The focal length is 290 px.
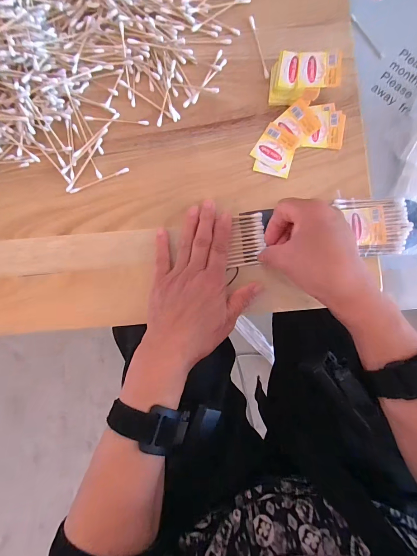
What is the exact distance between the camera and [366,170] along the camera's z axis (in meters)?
0.318

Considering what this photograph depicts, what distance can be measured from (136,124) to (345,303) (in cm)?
28.8

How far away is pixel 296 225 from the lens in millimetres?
255

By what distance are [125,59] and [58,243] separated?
217mm

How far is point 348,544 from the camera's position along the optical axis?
23.3 cm

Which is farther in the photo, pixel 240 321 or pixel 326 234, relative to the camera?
pixel 240 321

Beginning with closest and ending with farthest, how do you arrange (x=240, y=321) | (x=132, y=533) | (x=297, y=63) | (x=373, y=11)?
(x=132, y=533) < (x=297, y=63) < (x=373, y=11) < (x=240, y=321)

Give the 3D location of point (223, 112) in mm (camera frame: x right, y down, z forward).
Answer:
(17, -188, 327)

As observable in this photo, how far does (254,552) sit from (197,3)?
54.0cm

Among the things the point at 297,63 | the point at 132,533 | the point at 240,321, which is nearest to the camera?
the point at 132,533

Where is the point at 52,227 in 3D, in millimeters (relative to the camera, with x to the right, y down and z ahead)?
(-179, -58, 330)

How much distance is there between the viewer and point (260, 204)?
1.046 feet

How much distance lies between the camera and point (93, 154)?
32.7 cm

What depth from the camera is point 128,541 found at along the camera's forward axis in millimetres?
213

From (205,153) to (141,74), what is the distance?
114 mm

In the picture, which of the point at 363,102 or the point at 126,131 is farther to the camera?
the point at 363,102

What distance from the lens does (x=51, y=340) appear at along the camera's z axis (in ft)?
2.776

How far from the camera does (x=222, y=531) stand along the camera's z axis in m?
0.258

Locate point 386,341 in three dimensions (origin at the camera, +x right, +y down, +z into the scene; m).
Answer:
(0.134, 0.048, 0.217)

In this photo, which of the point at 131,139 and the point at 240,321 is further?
the point at 240,321

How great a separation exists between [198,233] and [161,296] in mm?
76

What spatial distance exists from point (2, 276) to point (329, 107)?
41.4 cm

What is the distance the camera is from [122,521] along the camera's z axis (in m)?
0.216
